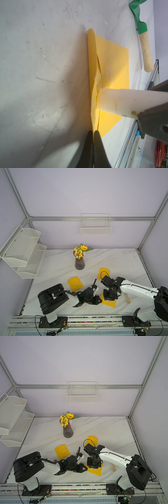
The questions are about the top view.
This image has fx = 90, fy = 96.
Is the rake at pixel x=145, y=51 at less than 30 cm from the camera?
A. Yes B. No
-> A. Yes
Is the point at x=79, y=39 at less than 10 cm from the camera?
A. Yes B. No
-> A. Yes
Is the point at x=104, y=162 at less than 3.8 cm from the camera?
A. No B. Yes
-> A. No
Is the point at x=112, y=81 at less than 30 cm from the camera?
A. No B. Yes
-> B. Yes
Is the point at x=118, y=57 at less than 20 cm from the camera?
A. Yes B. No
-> A. Yes
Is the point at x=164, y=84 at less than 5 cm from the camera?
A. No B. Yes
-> A. No
